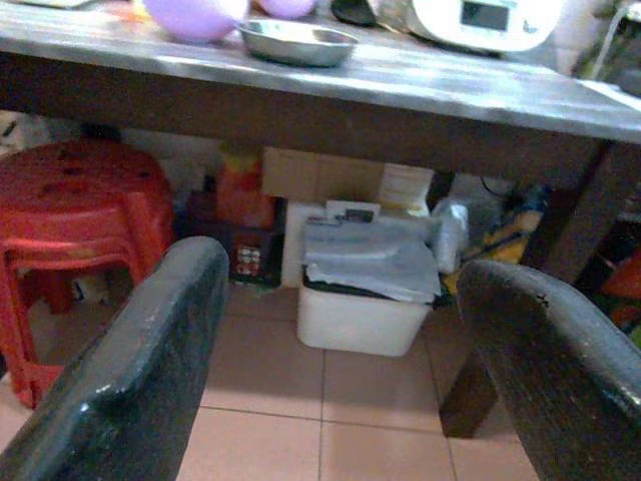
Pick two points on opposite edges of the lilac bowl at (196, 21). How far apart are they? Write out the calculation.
Physical span ≈ 10.2 cm
Edge pixels: (155, 21), (240, 21)
Span in the image = 240 - 155 = 85 px
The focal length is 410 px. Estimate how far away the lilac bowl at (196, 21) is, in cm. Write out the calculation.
Distance from the camera = focal length * physical span / span in the image = 410 * 10.2 / 85 = 49.2 cm
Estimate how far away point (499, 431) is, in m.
0.911
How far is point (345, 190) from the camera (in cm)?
104.4
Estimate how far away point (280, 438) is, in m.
0.843
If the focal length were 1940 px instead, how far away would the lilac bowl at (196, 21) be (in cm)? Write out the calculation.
Distance from the camera = focal length * physical span / span in the image = 1940 * 10.2 / 85 = 232.8 cm
